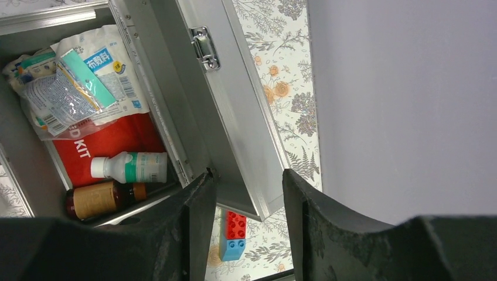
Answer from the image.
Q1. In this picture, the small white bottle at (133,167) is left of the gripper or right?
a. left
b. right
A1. a. left

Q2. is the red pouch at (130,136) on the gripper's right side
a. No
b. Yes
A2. a. No

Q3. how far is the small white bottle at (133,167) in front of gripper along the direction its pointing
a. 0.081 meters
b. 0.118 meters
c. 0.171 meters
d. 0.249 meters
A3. b. 0.118 meters

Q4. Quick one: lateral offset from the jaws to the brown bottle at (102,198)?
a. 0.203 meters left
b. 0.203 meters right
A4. a. 0.203 meters left

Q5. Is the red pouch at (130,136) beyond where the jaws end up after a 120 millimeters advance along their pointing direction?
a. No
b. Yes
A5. b. Yes

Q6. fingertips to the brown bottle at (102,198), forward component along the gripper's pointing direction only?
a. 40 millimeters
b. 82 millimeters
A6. b. 82 millimeters

